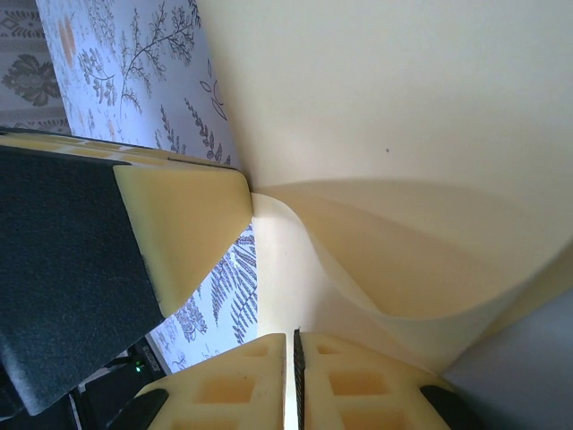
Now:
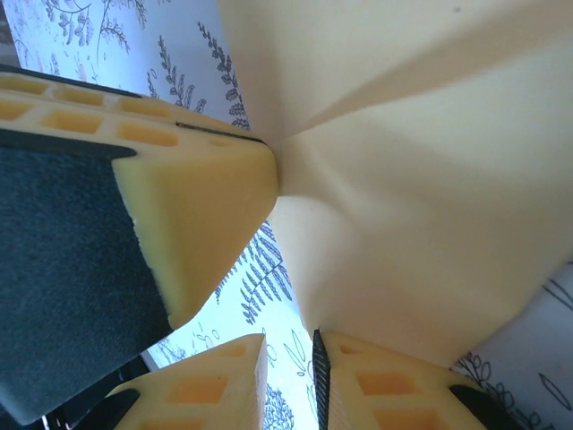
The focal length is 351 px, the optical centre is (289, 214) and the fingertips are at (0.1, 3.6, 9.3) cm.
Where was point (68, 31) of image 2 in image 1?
[99, 93]
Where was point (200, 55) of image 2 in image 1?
[188, 122]
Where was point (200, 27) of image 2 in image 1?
[186, 101]
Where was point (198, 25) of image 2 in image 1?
[184, 100]
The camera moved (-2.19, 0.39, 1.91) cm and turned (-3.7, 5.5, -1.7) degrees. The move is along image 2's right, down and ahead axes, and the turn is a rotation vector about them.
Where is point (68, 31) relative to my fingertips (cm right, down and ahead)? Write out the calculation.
In image 1: (99, 93)
Lens distortion: small
Corrected for the turn = (99, 93) rotated by (3.7, -5.5, 1.7) degrees = (51, 52)
Disparity in y = 52 - 31 = 21 px
Pixels from centre = 52 - 214 = -162 px
Depth = (focal length * move down - pixels from centre * move ahead) / disparity = (351 * 0.39 - (-162) * 1.91) / 21 = (136.89 - (-309.42)) / 21 = 446.31 / 21 = 21.3 cm
Right of the camera ~ -13.6 cm
Down from the camera ~ -11.3 cm
From the fingertips = (right, down, depth) - fingertips = (-13.6, -11.3, 21.3) - (0.1, 3.6, 9.3) = (-13.7, -14.9, 12.0) cm
Between the fingers? no
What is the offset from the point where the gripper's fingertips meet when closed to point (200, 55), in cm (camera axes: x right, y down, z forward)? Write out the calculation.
In image 1: (188, 122)
Lens distortion: small
Corrected for the turn = (188, 122) rotated by (3.7, -5.5, 1.7) degrees = (151, 90)
Disparity in x = 151 - 200 = -49 px
Pixels from centre = 151 - 289 = -138 px
Depth = (focal length * move right - pixels from centre * move ahead) / disparity = (351 * (-2.19) - (-138) * 1.91) / (-49) = (-768.69 - (-263.58)) / (-49) = -505.11 / (-49) = 10.3 cm
Right of the camera = (x - centre x) * depth / focal length = (200 - 289) * 10.3 / 351 = -2.6 cm
Down from the camera = (y - centre y) * depth / focal length = (55 - 214) * 10.3 / 351 = -4.7 cm
From the fingertips = (right, down, depth) - fingertips = (-2.6, -4.7, 10.3) - (0.1, 3.6, 9.3) = (-2.7, -8.3, 1.0) cm
Between the fingers? no
